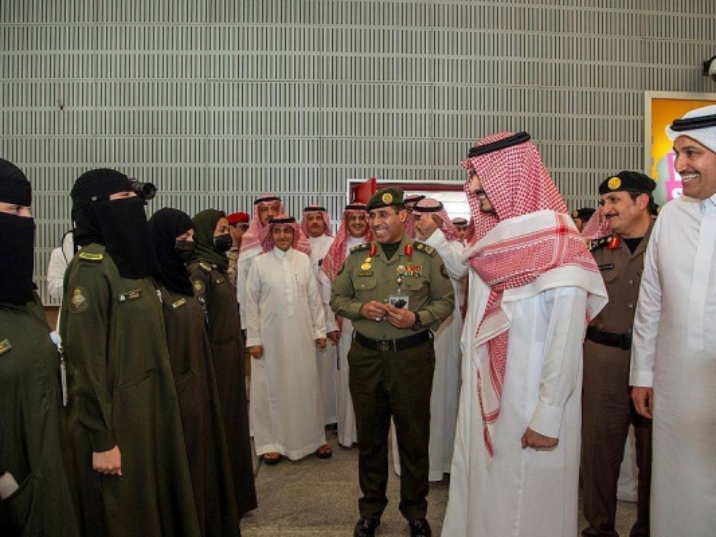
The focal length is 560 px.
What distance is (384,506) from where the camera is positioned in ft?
10.4

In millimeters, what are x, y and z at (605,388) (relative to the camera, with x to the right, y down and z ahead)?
(1304, 634, 2929)

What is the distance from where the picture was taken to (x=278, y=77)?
7.18 meters

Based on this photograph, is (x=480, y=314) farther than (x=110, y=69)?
No

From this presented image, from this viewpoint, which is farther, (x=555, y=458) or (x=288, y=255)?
(x=288, y=255)

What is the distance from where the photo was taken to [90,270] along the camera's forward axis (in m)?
2.14

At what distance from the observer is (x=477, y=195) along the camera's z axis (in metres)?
2.36

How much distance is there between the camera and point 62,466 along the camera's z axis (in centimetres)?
168

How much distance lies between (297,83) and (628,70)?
442 cm

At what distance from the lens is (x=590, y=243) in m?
3.30

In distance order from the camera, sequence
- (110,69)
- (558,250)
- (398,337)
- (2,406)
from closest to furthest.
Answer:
(2,406)
(558,250)
(398,337)
(110,69)

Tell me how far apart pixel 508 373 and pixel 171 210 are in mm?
1842

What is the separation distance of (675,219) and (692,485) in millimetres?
1027

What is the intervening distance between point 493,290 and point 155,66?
6.33m

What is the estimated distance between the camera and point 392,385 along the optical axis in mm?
3066

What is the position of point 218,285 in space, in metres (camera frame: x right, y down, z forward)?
(-0.89, 0.11, 3.62)

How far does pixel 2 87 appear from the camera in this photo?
7.21m

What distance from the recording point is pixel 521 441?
2.07m

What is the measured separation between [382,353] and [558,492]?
125 centimetres

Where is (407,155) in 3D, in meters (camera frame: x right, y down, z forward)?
(0.65, -1.49, 7.36)

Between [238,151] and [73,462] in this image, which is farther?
[238,151]

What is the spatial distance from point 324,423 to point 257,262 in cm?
155

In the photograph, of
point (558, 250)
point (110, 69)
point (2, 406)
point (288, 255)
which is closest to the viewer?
point (2, 406)
